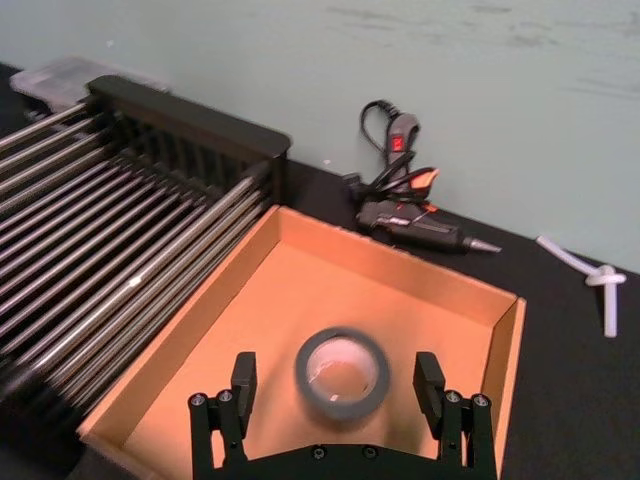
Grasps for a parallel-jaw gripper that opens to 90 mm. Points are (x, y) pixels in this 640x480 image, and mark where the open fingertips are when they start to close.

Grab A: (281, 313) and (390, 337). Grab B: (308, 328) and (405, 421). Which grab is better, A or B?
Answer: B

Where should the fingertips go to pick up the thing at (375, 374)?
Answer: [[279, 370], [401, 396]]

